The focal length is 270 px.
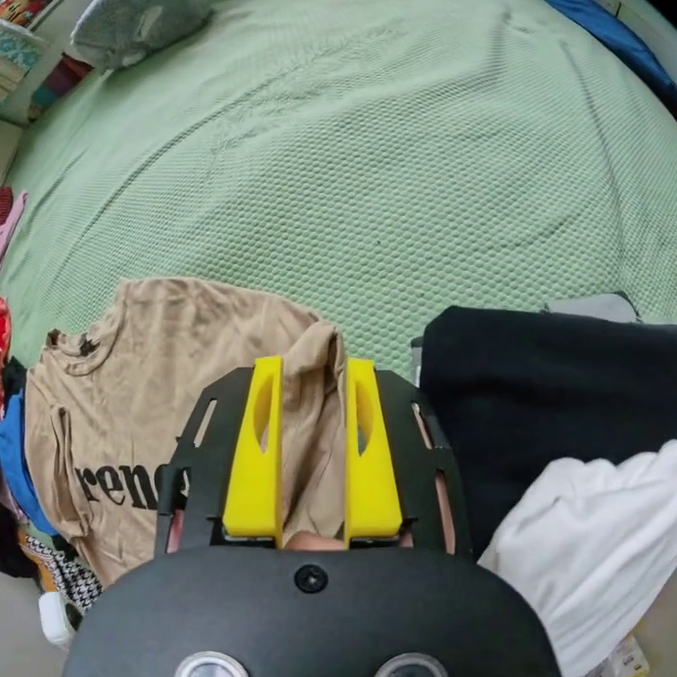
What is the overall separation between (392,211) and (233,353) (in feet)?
0.619

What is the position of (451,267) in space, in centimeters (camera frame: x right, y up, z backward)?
(9.1, 5.8, -20.8)

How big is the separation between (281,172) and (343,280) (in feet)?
0.440

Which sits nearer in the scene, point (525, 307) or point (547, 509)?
point (547, 509)

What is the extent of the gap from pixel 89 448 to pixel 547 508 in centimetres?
48.9

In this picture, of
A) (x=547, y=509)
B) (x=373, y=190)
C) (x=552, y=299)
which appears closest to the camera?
(x=547, y=509)

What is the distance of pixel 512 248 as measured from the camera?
0.653ft

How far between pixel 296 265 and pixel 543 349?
0.639 feet

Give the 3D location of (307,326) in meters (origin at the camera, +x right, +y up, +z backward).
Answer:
(-0.025, 0.010, -0.223)

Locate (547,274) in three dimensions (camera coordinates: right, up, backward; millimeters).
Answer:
(175, 58, -191)

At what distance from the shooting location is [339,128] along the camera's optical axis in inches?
9.40

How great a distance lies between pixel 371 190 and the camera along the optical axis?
0.227 meters

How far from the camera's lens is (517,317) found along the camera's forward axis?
0.385ft

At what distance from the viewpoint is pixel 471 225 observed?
208 millimetres

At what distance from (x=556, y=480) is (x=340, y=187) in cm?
26.3

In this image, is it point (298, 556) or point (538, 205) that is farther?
point (538, 205)

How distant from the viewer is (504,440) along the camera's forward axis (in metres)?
0.113

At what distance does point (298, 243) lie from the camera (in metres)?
0.236

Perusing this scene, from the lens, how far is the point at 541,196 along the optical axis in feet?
0.653

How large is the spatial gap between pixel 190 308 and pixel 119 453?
8.86 inches

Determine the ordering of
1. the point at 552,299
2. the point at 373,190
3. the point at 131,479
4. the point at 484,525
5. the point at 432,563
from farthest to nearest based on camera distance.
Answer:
the point at 131,479 > the point at 373,190 > the point at 552,299 > the point at 484,525 > the point at 432,563

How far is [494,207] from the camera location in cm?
20.6

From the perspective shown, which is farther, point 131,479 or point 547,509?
point 131,479
